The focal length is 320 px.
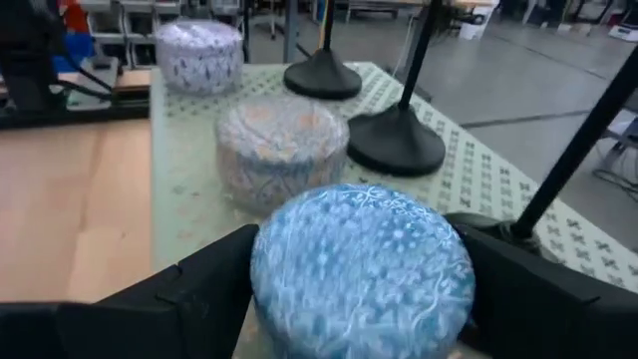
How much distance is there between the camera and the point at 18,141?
0.391m

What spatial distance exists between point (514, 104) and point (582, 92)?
1104mm

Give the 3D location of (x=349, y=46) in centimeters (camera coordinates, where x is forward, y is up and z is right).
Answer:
(355.1, 148.7, 32.5)

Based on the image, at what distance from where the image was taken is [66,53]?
0.413 m

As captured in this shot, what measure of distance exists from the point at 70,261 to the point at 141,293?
28.0 cm

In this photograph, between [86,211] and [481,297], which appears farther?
[86,211]

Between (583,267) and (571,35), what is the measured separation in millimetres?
7003

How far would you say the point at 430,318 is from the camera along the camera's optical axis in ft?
0.247

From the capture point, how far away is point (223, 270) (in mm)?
78

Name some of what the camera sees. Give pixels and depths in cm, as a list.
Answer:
- blue tin (365, 264): 8.1 cm

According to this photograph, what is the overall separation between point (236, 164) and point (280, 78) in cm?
17.1

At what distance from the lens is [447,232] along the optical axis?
0.091 metres

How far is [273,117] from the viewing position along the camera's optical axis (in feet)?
0.488

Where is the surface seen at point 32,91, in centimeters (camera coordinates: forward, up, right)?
(39.5, 11.1, -35.5)

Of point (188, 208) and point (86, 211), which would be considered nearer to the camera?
point (188, 208)

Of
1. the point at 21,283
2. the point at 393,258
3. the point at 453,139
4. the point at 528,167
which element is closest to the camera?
the point at 393,258

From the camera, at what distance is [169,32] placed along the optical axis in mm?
225

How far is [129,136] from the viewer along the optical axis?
424 millimetres
